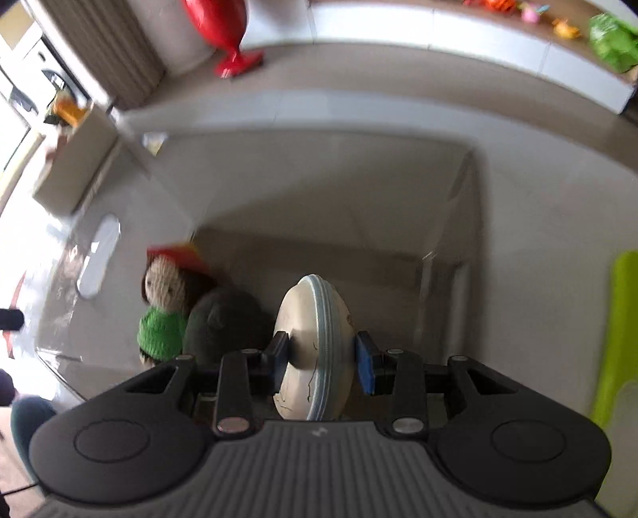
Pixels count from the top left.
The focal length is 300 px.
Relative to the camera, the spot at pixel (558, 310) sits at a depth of 7.1 inches.
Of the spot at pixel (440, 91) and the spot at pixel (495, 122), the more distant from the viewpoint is the spot at pixel (440, 91).
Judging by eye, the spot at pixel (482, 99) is 33.0 inches from the camera.
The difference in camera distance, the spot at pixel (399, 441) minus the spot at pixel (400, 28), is -37.2 inches.
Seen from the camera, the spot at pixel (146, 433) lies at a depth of 1.8 inches.
